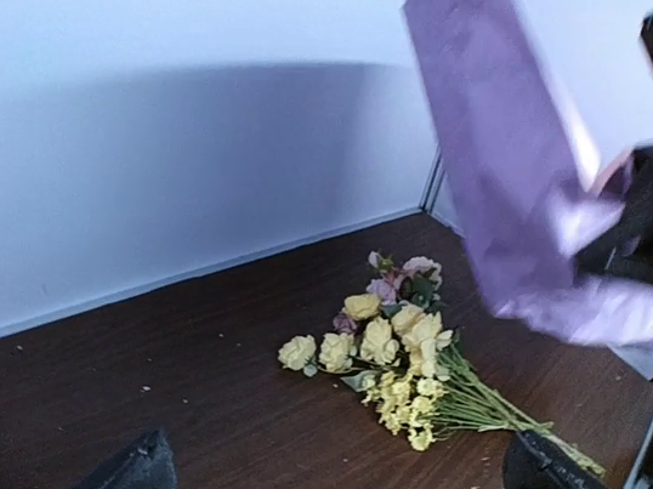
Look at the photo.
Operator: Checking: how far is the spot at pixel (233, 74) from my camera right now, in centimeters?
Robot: 55.4
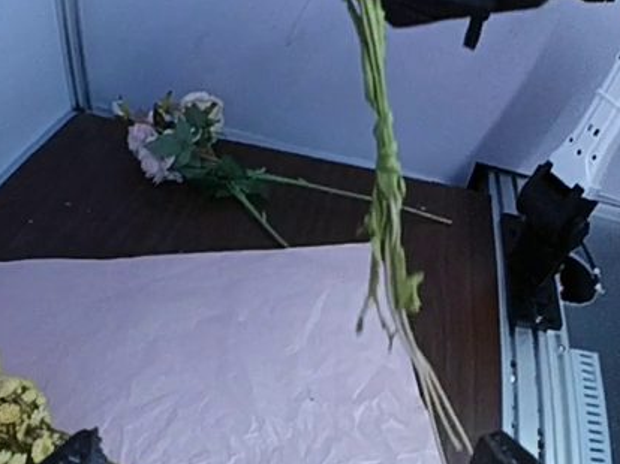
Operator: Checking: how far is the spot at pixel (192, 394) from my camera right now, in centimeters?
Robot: 45.7
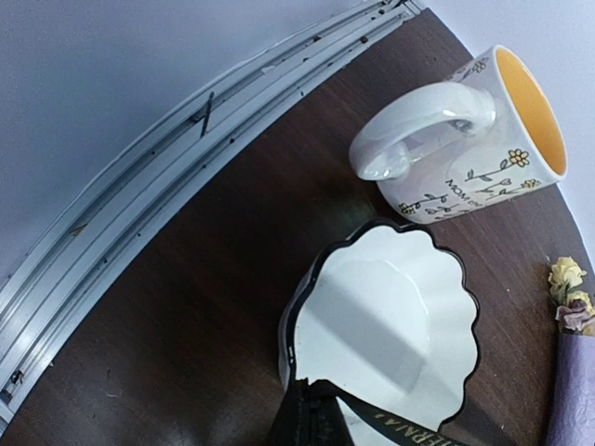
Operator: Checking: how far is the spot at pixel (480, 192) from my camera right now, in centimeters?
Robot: 16.1
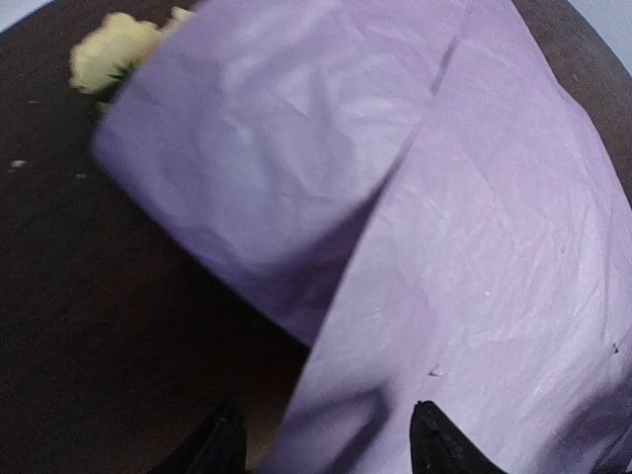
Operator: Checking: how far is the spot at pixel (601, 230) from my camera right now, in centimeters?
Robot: 14.3
